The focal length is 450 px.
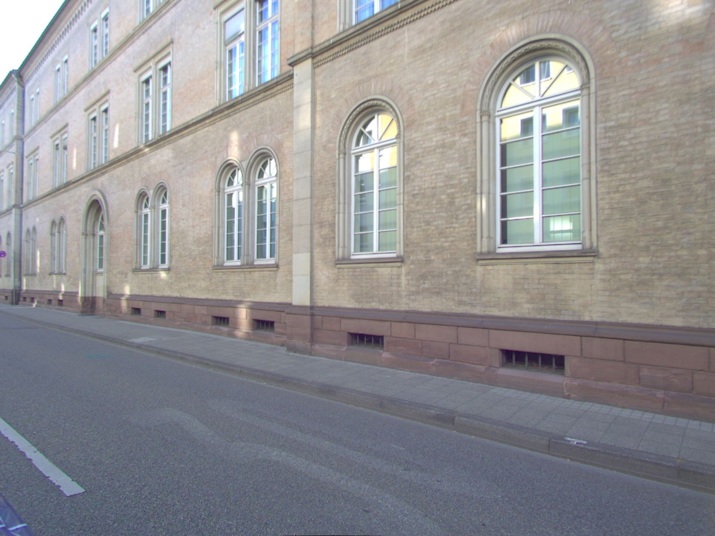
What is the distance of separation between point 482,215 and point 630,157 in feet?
6.13

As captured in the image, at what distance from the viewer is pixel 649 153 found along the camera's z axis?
5.24 meters

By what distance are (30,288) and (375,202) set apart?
25749 millimetres

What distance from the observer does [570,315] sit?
18.8 feet

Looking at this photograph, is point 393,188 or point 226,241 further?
point 226,241

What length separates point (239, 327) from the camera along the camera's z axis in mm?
10855

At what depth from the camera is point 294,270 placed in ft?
31.6

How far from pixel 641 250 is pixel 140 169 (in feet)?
48.7

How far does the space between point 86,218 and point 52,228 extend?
5.47 meters

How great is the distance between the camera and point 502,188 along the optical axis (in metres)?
6.63

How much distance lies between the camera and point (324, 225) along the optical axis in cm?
864

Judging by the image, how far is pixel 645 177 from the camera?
525cm

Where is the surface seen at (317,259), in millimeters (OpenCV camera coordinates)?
(-809, -157, 8771)

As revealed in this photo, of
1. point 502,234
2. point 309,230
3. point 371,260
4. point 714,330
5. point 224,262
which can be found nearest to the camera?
point 714,330

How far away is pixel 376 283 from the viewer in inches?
306

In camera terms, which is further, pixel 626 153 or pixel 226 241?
pixel 226 241

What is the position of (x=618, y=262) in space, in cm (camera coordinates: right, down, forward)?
(307, -6, 542)

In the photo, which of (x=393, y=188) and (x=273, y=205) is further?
(x=273, y=205)

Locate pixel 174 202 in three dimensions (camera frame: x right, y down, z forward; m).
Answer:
(-5.57, -1.94, 13.32)

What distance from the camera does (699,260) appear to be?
4.93 m

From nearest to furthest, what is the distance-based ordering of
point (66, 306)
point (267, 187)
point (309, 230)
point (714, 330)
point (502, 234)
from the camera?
point (714, 330)
point (502, 234)
point (309, 230)
point (267, 187)
point (66, 306)

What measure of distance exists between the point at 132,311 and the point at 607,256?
48.4 feet

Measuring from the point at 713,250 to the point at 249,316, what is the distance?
28.3 feet
